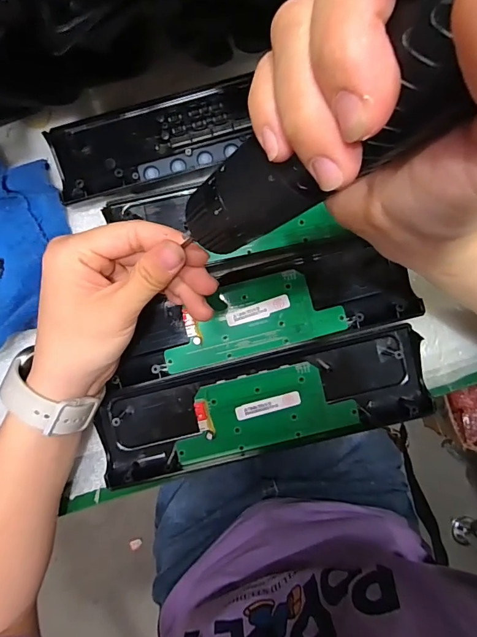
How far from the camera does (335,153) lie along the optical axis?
110 mm

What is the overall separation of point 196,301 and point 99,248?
0.062 metres

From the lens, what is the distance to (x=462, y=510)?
40.99 inches

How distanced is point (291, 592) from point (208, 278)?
0.239m

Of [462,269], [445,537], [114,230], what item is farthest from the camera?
[445,537]

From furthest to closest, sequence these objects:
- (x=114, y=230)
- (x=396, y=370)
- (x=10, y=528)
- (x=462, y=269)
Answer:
(x=396, y=370) → (x=10, y=528) → (x=114, y=230) → (x=462, y=269)

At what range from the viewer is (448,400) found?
866mm

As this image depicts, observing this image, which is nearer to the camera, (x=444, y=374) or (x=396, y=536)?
(x=444, y=374)

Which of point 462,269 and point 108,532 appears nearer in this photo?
point 462,269

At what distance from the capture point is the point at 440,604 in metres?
0.231

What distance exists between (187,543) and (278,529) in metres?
0.114

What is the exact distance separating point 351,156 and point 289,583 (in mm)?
312

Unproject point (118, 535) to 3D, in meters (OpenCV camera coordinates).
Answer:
(-0.320, 0.579, 1.074)

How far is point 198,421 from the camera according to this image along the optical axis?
0.967 feet

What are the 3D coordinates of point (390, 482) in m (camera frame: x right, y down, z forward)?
(0.182, 0.197, 0.483)

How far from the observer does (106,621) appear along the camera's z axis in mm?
1010

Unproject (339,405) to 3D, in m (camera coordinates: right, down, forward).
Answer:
(0.076, 0.066, 0.302)

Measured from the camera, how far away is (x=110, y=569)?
104.6cm

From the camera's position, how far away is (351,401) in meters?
0.303

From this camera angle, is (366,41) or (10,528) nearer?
(366,41)

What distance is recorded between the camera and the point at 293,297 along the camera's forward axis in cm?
30.4

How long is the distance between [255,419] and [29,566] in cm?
18.7

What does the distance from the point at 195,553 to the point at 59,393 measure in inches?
12.43
